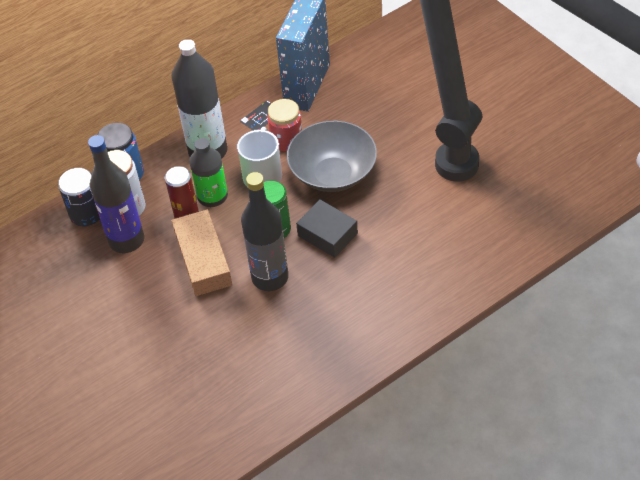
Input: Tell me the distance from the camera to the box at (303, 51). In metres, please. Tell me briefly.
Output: Around 2.48m.
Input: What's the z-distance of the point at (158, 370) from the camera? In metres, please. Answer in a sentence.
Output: The camera is 2.23m from the point at (158, 370).
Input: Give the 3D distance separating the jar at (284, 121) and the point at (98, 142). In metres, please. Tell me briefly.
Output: Looks like 0.45m.
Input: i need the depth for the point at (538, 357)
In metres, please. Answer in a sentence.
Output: The point at (538, 357) sits about 3.05m away.
